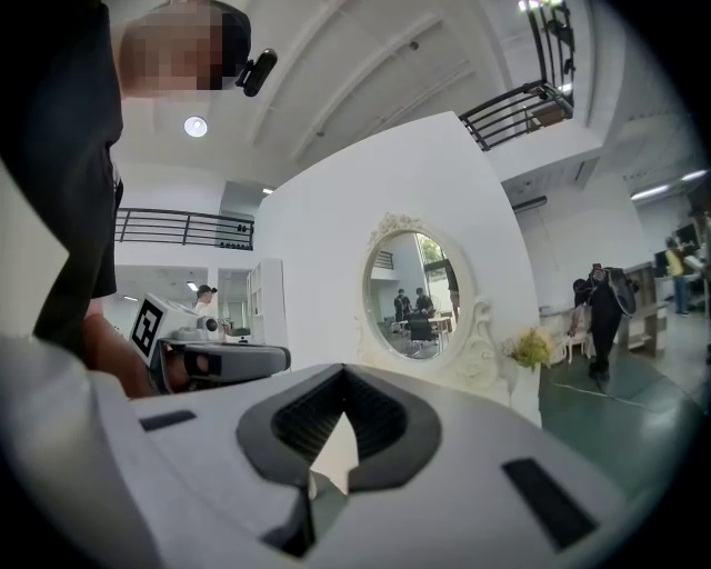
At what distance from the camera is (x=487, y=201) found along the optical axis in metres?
0.478

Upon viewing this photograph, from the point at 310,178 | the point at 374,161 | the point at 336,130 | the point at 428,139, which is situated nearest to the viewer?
the point at 428,139

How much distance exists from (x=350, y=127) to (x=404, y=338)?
528.3 cm

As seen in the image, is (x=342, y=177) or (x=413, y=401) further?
(x=342, y=177)

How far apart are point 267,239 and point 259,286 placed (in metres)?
0.988

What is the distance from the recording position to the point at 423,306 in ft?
2.207

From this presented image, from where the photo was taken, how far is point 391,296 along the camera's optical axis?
31.29 inches

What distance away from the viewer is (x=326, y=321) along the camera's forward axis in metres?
1.158

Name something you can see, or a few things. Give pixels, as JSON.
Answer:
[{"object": "mirror", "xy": [417, 295]}]

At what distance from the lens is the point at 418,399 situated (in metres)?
0.068

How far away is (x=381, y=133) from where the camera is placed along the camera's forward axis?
2.730 feet

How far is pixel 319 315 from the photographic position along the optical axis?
122.1 centimetres

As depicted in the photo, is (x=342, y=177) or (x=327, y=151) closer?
(x=342, y=177)

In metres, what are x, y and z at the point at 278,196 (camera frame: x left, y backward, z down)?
(1.082, -2.188, -1.276)

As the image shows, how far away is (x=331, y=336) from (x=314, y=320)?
0.234 m

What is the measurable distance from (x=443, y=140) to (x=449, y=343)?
87.2cm

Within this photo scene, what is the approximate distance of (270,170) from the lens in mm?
4121

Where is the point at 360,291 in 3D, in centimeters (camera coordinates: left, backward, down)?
(-4.3, -87.2, 4.5)
